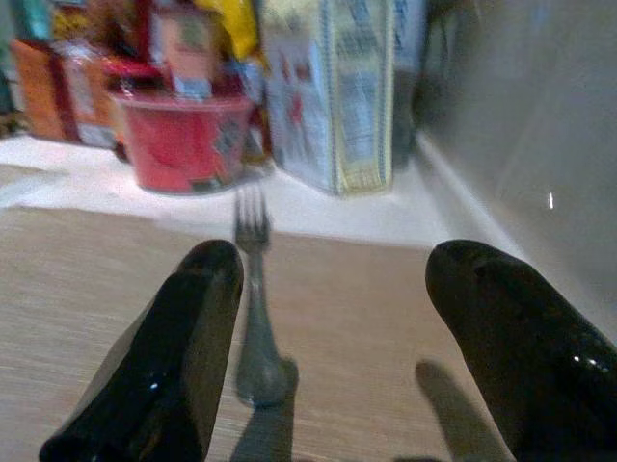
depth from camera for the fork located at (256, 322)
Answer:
192 mm
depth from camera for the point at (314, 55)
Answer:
339 mm
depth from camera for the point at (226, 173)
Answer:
374 mm
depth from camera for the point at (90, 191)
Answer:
360 mm
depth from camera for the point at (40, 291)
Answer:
205 mm
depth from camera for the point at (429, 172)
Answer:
421 mm
